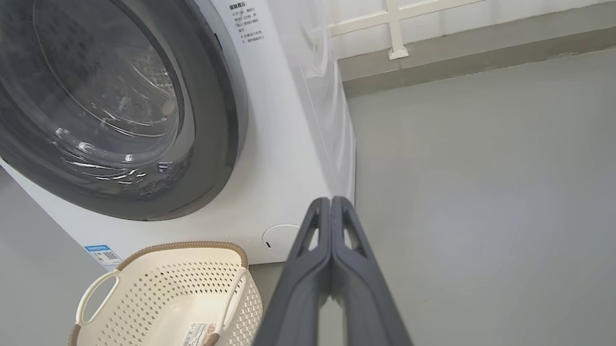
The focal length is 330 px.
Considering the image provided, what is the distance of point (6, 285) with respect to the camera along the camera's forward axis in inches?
34.93

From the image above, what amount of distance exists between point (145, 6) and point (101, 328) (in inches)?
20.64

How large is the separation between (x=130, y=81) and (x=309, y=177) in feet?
0.92

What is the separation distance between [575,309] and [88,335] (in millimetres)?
724

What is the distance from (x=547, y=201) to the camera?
1.854ft

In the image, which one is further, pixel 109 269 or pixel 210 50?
pixel 109 269

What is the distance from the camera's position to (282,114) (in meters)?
0.43

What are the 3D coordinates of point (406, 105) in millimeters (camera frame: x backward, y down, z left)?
(-931, -196, -288)

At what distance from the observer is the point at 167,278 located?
2.163 feet

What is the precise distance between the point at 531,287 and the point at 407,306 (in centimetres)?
17.9

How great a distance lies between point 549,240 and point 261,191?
1.518 ft

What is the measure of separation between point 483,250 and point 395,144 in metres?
0.36

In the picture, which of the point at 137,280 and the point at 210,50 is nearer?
the point at 210,50

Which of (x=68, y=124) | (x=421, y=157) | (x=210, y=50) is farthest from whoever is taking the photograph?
(x=421, y=157)

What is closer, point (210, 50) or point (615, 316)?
point (210, 50)

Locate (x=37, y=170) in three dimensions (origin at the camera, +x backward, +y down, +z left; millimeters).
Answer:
(-523, -3, 426)

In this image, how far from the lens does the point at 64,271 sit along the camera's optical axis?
2.840 feet

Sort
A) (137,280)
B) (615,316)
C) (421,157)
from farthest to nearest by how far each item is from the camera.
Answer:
(421,157)
(137,280)
(615,316)

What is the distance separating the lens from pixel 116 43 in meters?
0.40

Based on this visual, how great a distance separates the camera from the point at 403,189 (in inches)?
27.47

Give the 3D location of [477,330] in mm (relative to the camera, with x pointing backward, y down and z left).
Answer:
(-451, 216, -234)

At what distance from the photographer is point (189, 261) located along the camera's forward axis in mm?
622

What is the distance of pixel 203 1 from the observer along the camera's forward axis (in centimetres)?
34.0
